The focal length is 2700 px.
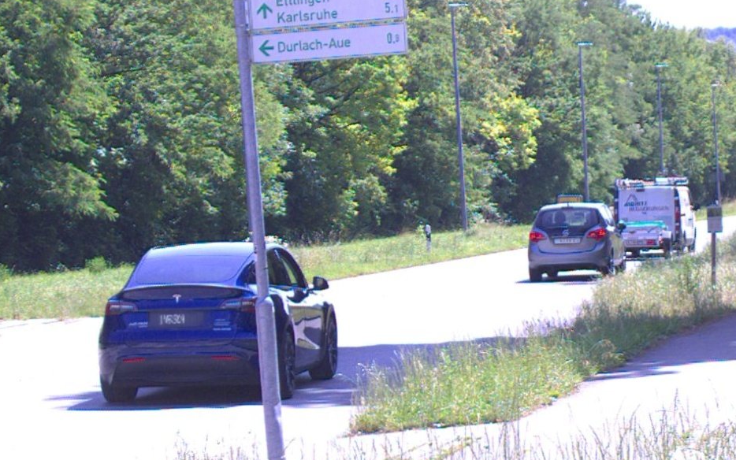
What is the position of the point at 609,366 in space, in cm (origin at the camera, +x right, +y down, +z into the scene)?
(236, 133, 2633)

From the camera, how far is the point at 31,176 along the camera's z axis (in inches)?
3134

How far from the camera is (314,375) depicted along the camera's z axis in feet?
98.7

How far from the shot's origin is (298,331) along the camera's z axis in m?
26.8

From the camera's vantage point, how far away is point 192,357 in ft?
86.3

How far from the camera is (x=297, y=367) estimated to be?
26742 millimetres

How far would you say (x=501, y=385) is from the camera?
2243 centimetres

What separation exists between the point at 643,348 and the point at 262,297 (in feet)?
14.3

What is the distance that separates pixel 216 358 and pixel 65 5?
5350 cm

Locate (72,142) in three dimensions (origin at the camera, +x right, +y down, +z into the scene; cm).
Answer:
(-861, -256, 7908)

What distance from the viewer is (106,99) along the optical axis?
79.9 m

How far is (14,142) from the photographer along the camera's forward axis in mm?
78519

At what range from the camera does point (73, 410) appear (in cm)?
2611

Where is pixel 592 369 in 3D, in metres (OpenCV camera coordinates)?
(2.09, 1.29, 25.00)
